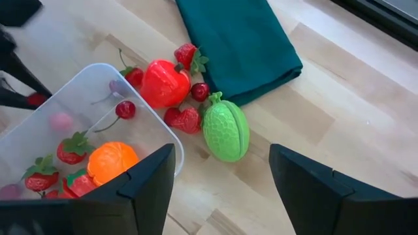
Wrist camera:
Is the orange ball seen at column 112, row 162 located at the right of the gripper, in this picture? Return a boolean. False
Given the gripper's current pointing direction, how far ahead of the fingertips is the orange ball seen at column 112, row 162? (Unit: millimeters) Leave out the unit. 95
